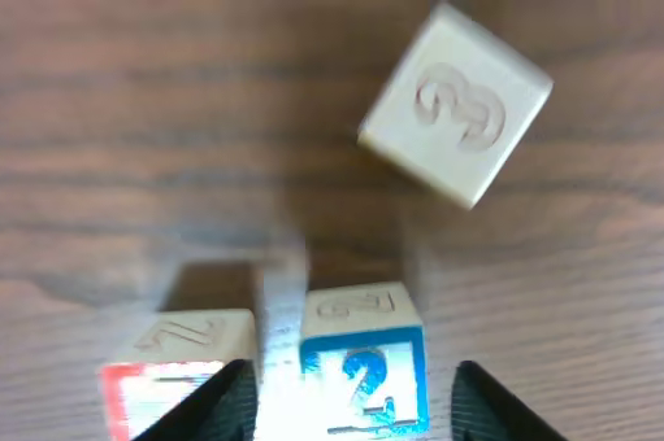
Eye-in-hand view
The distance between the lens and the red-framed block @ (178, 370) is 9.7 cm.
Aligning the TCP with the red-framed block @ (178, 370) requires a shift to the left.
